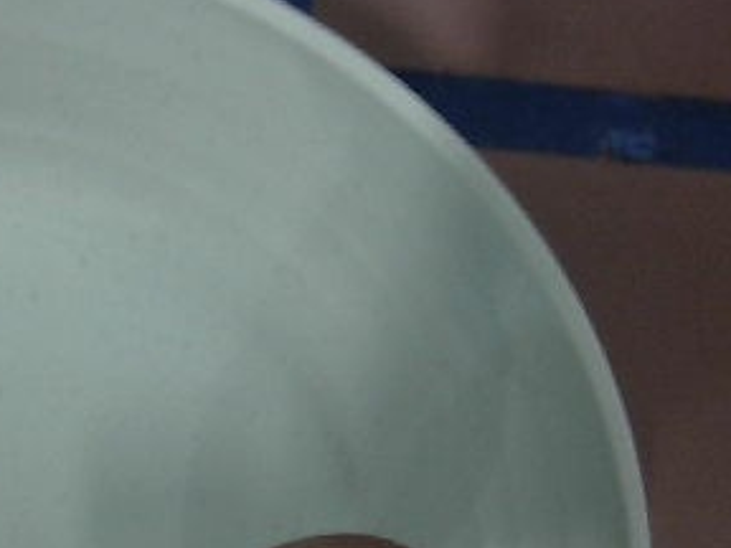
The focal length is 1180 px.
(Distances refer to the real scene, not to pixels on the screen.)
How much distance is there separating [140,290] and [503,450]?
2.29 inches

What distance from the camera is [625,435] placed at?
160mm

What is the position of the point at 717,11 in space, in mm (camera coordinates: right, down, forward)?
(49, -37, 179)

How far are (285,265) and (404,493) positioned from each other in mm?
40

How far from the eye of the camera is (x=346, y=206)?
16.4 cm

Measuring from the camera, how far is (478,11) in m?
0.175

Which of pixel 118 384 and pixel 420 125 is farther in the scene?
pixel 118 384

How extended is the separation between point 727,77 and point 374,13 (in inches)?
2.05

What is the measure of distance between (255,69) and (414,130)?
0.071 ft

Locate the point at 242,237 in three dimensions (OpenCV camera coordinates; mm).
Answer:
(-18, -5, 170)

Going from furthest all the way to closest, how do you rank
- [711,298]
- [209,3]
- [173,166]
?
[711,298] → [173,166] → [209,3]

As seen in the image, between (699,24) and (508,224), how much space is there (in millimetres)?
50

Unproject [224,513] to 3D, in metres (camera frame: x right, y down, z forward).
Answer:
(-0.022, 0.037, 0.180)

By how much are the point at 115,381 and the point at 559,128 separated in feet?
0.247

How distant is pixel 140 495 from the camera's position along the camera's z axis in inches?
6.99

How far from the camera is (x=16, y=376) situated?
0.563 feet

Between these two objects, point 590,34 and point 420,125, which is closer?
point 420,125

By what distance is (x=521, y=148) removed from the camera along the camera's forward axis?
0.589ft

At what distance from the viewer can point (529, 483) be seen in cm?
17.4

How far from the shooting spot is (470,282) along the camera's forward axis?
163 millimetres

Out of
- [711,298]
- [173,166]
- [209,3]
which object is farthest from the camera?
[711,298]

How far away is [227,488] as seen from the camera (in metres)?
0.179
